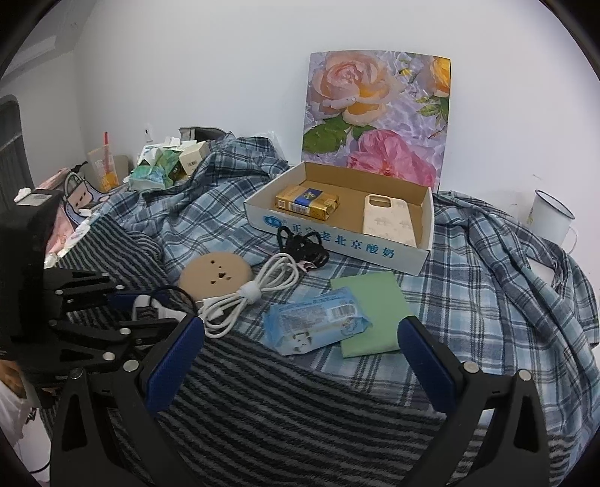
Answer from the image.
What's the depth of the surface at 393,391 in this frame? 14.1 cm
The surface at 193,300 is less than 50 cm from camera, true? Yep
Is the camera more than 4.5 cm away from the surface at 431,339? Yep
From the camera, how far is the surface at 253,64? 44.9 cm
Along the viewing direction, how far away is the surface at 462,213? 30.6 cm
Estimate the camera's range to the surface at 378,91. 34.4 cm
